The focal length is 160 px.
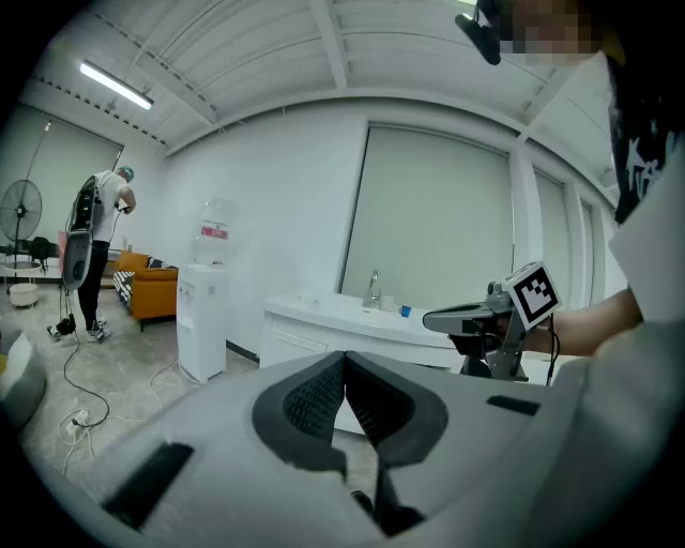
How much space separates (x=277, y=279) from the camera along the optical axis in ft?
4.217

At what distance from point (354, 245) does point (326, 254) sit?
0.853 ft

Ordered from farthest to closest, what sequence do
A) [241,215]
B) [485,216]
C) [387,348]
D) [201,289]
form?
[241,215] > [485,216] > [201,289] > [387,348]

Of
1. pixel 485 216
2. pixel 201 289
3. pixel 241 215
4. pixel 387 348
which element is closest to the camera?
pixel 387 348

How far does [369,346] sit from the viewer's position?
671 millimetres

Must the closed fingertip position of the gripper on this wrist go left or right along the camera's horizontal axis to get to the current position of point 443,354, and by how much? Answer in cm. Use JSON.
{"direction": "right", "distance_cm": 45.1}

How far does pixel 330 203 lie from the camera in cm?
122.9

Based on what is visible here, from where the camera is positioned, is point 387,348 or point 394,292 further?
point 394,292

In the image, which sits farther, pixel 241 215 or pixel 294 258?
pixel 241 215

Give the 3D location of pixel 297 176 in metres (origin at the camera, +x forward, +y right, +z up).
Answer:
(1.305, -0.418, 0.880)

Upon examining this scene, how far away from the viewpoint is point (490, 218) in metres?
1.130

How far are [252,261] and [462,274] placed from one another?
183.0cm

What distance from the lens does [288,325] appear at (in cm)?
72.7

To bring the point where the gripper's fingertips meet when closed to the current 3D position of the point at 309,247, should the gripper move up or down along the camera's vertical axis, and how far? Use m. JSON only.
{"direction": "up", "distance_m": 0.253}

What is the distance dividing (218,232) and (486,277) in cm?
212.4

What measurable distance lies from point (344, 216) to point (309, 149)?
0.820m

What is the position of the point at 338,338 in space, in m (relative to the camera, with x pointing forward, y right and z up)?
(0.691, -0.020, -0.294)

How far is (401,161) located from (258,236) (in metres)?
1.500

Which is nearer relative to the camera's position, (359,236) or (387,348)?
(387,348)

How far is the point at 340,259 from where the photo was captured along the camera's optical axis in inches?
48.46

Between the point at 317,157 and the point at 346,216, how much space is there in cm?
67.5

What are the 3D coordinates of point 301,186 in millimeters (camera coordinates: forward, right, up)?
(1289, -366, 755)

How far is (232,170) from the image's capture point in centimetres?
149.0

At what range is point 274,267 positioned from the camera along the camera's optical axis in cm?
129.7

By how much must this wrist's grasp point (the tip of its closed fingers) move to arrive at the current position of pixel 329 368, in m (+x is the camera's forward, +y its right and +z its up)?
(-0.023, -0.016, -0.003)

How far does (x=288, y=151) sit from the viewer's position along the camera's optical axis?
134.6 centimetres

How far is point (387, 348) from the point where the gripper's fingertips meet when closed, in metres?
0.644
